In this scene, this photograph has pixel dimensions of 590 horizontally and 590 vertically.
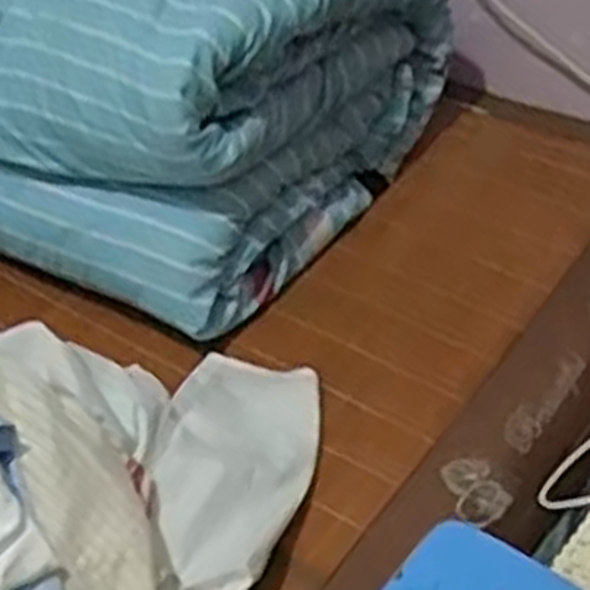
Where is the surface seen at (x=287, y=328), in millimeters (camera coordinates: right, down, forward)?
(-9, 40, 1267)

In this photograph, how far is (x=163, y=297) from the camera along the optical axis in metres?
1.228

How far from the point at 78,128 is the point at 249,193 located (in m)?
0.194

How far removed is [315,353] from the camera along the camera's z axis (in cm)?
124.7

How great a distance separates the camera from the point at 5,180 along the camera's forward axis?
1295 mm

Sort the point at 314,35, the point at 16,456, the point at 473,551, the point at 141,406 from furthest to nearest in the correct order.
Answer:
1. the point at 314,35
2. the point at 141,406
3. the point at 16,456
4. the point at 473,551

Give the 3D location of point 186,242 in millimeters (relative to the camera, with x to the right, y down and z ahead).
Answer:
(-119, -56, 1207)

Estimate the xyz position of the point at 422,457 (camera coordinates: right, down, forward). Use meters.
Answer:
(0.136, 0.173, 1.147)

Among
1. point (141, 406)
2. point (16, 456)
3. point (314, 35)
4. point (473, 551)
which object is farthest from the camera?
point (314, 35)

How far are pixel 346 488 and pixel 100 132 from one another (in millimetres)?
455

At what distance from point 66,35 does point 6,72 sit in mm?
85

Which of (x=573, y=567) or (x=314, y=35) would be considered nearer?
(x=573, y=567)

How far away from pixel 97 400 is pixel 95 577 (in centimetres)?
21.6

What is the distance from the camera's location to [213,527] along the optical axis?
1.024 m

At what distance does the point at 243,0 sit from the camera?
1.111 meters

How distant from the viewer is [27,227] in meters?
1.281

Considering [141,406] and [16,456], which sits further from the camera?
[141,406]

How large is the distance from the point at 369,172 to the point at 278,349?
0.295 meters

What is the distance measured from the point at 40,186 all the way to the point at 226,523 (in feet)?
1.553

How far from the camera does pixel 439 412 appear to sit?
119.3 centimetres

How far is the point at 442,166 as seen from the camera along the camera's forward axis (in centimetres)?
147.5

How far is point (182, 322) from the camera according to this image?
4.009ft
